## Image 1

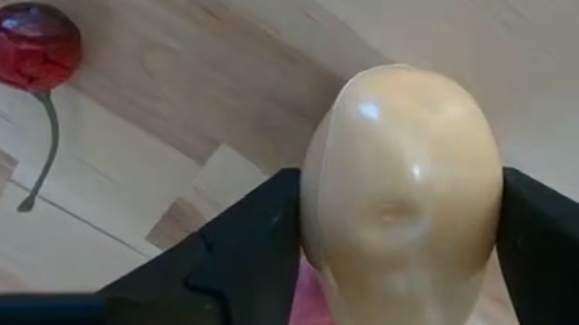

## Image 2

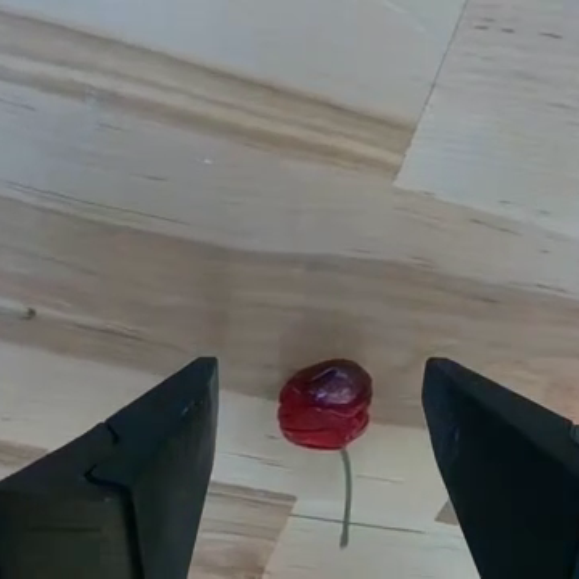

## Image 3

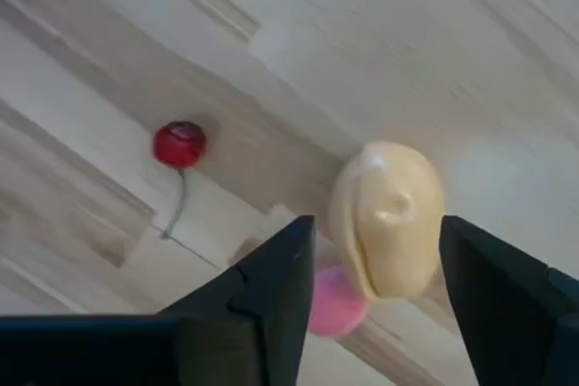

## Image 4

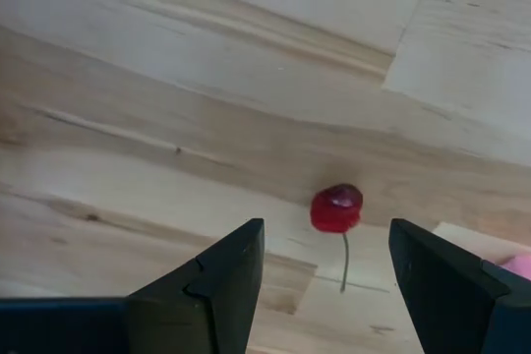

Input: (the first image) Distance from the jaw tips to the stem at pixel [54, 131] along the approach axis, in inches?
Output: 1.0 inches
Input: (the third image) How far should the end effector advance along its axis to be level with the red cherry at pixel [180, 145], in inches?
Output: 2.1 inches
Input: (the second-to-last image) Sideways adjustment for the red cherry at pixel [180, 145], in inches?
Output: left: 3.0 inches
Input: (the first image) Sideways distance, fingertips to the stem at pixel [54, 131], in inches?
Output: left: 3.6 inches
